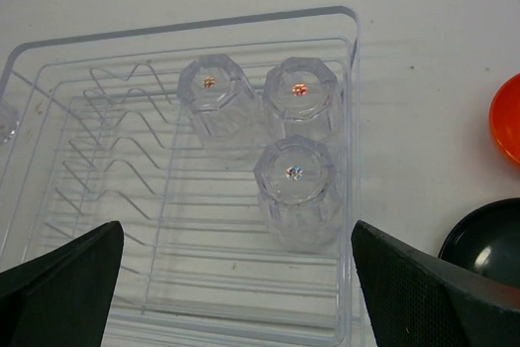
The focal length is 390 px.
the dish rack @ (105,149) left/right of gripper: Left.
fingertip distance (the dark plate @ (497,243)): 11.7 in.
the orange bowl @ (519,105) sideways distance from gripper: 10.3 in to the right.
the orange bowl forward offset from the gripper tips along the tool axis: 7.7 in.
the dish rack distance along gripper axis: 10.6 in.
